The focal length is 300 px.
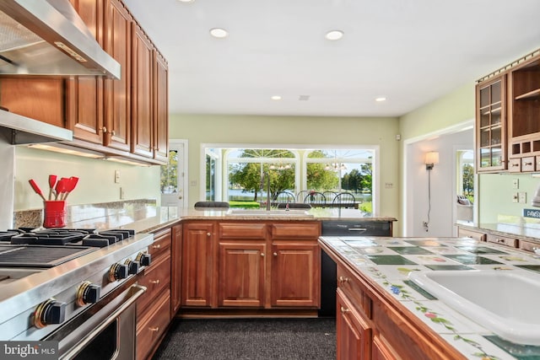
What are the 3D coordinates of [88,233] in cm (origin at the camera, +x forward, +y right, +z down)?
(141, -86, 25)

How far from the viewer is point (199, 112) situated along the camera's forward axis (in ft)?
18.1

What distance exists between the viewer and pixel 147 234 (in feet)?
5.15

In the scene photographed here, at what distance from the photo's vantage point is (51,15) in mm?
985

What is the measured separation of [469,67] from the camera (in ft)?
10.7

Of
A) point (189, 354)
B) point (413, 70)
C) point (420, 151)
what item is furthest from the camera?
point (420, 151)

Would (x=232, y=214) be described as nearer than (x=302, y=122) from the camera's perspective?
Yes

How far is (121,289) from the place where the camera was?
4.12 feet

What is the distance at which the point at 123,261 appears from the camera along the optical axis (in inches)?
49.1

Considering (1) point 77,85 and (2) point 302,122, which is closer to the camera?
(1) point 77,85

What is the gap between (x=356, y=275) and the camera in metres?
1.02

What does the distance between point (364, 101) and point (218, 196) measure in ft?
14.6

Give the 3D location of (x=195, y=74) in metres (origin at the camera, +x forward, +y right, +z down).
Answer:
(3.58, -0.90, -1.27)

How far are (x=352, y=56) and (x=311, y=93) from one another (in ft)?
4.15

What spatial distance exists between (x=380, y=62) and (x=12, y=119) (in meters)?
3.13

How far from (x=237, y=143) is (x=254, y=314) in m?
3.61

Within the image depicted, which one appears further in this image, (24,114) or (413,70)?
(413,70)

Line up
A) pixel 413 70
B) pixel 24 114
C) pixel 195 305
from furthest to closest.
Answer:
pixel 413 70
pixel 195 305
pixel 24 114

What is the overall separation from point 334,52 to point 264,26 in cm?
83

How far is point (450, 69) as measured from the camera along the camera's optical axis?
3340mm

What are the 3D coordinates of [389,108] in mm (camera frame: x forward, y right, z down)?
(5117, 2047, -1230)

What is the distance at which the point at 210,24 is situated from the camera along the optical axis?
8.01 feet

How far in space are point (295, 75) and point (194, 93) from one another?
5.22 ft
